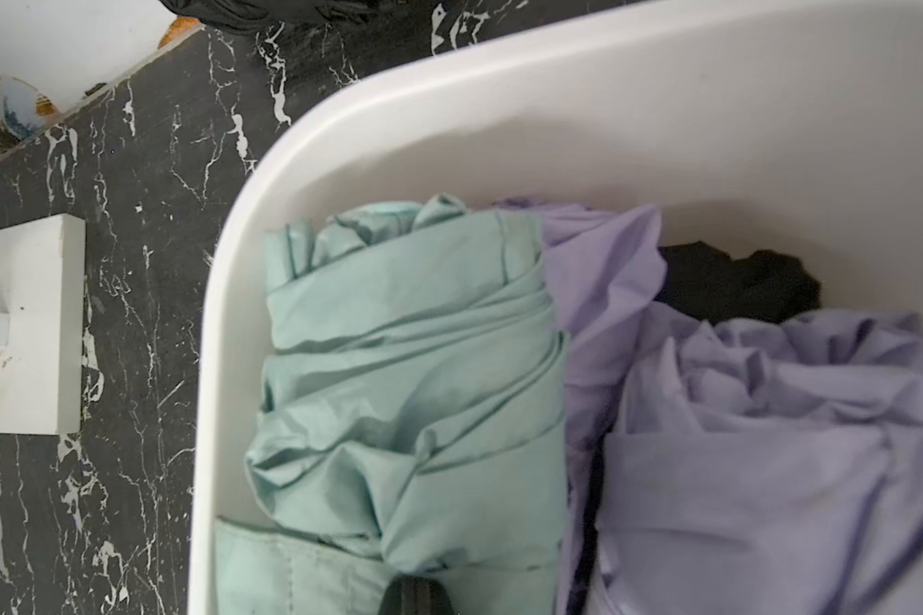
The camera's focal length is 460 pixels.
> If air were blown at the fabric seen at x=604, y=266 from the outside inward toward the photo's middle, which way would the fabric seen at x=604, y=266 be pushed, left or right?
left
> Starting at the middle of the photo, does the path to the fabric seen at x=604, y=266 head away from or towards the left border?
away from
